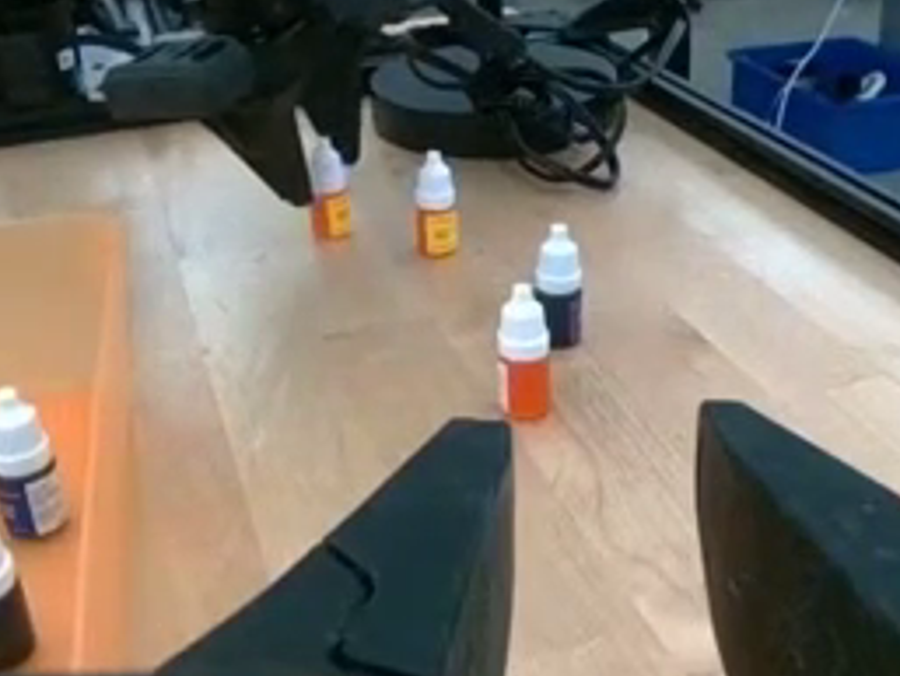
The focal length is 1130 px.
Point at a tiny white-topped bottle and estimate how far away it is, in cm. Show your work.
Position in the image: (26, 485)
Edges: (2, 389), (41, 538)
Apparent size = √((41 - 2)² + (538 - 389)²) = 154 px
Actual size ≈ 4.8 cm
Depth = focal length · actual size / apparent size = 1130 · 4.8 / 154 = 35.2 cm
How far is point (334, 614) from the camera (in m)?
0.064
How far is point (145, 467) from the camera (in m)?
0.379
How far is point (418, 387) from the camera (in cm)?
42.0
